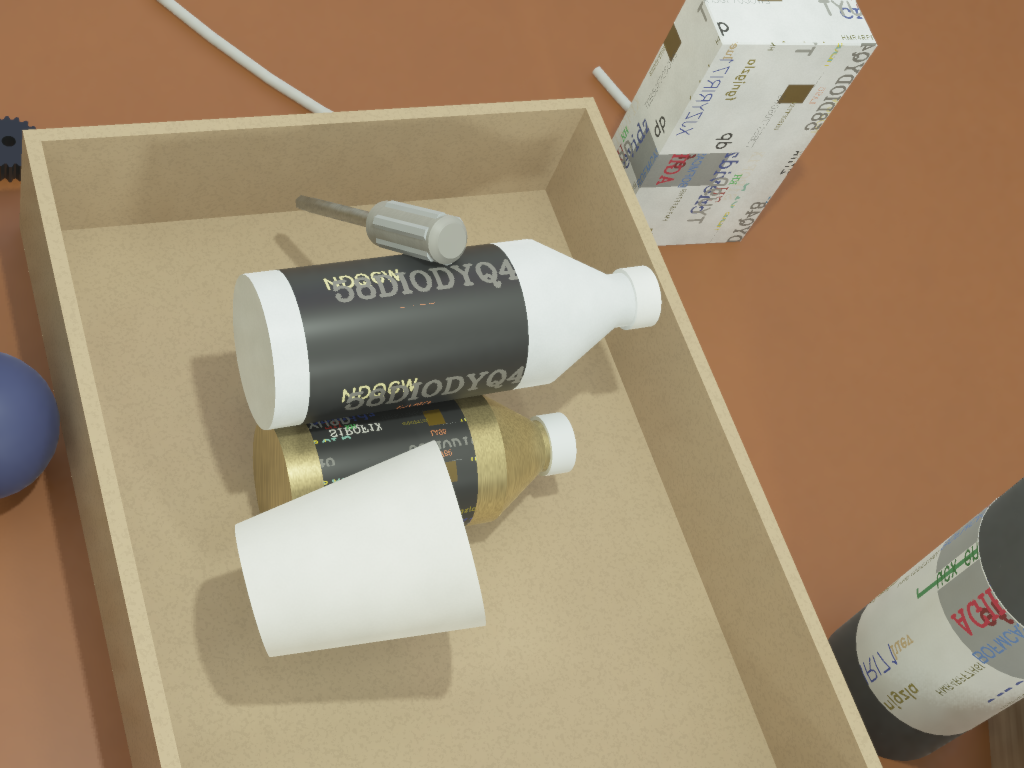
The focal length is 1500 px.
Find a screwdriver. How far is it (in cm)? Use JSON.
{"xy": [400, 227], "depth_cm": 67.0}
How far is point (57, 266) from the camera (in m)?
0.664
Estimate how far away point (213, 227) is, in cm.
78.8
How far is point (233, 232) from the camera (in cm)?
79.0
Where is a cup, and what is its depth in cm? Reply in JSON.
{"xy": [363, 560], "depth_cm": 60.2}
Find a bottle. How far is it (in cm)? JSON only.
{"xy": [423, 328], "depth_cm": 65.2}
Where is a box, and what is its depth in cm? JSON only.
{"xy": [734, 109], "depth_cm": 77.6}
